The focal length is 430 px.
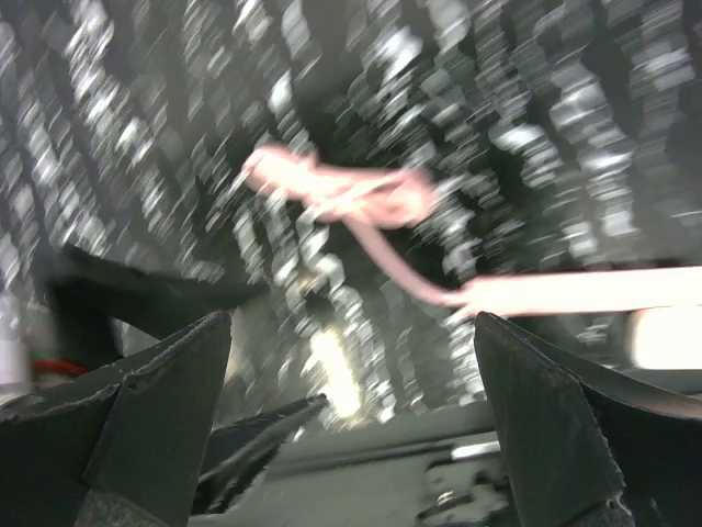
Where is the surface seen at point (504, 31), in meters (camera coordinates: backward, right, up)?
(-0.388, 0.136, 0.216)

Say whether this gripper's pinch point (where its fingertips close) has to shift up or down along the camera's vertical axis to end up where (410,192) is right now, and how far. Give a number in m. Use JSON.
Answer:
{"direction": "up", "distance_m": 0.093}

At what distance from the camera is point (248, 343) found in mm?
483

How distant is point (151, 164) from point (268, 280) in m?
0.19

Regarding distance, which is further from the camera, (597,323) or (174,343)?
(597,323)

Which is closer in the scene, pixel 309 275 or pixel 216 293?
pixel 216 293

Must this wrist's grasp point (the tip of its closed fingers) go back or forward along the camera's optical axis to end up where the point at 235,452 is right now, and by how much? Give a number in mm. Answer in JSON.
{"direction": "forward", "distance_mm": 57}

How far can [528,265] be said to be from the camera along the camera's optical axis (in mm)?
403

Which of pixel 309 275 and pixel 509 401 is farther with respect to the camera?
pixel 309 275

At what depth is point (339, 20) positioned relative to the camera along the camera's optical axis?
1.388ft

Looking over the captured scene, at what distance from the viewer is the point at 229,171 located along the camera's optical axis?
1.534 feet

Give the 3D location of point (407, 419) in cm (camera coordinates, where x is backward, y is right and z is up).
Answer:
(-45.0, 5.5, -15.9)

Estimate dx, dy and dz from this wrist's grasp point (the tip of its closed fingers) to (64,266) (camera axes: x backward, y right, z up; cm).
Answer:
(-5.8, -14.0, 2.0)

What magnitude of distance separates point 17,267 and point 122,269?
45.0 centimetres

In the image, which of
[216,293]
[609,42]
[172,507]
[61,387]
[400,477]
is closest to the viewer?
[61,387]

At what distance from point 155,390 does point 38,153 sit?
583 millimetres

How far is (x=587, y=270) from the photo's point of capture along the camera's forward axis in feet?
1.28

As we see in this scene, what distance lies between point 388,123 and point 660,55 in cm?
23.8

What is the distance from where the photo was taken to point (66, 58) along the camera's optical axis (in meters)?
0.51

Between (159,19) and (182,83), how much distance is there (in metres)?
0.08

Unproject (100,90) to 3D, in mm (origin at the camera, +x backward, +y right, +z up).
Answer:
(-498, -299, 208)

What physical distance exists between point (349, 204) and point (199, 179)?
17.6 cm

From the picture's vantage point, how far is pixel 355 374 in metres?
0.46

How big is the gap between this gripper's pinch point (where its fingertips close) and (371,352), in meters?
0.31

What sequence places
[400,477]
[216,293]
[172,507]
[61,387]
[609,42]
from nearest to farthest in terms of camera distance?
[61,387], [172,507], [216,293], [609,42], [400,477]

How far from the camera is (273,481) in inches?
19.40

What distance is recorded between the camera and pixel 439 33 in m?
0.40
